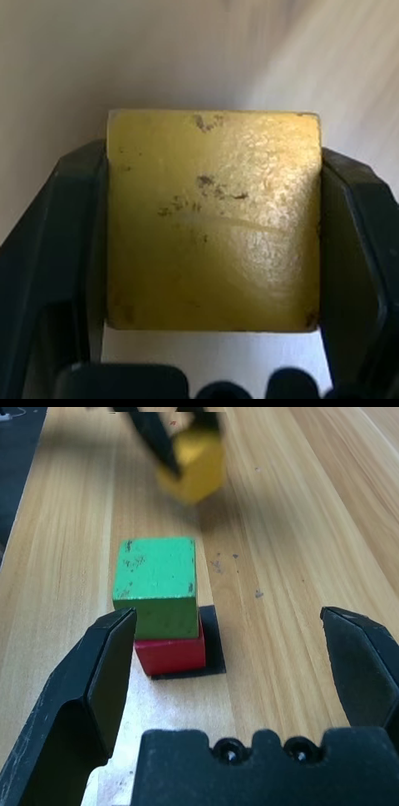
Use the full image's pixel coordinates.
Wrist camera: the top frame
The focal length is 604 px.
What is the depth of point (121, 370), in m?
0.063
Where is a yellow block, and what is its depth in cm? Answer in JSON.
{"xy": [211, 222], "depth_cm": 10.6}
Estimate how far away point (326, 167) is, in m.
0.108
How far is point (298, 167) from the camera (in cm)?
10.7
